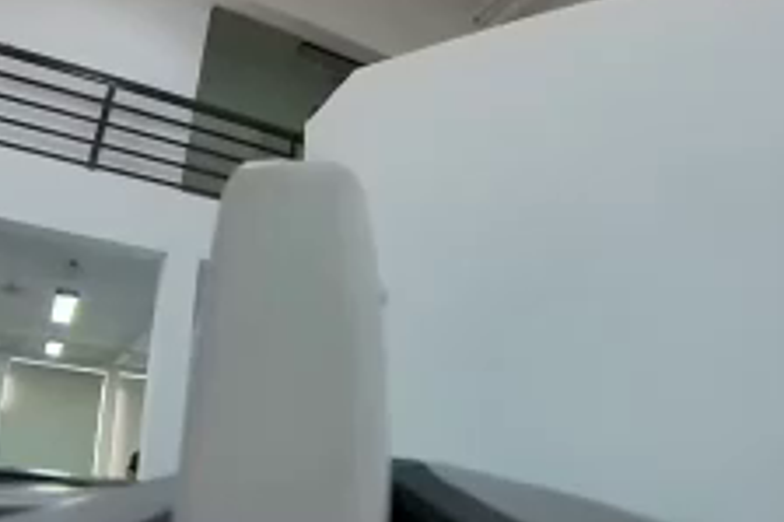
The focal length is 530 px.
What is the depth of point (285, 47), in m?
4.82
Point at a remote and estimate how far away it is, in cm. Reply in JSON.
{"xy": [267, 429], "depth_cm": 7.4}
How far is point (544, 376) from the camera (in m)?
1.71
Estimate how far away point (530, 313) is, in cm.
182.5
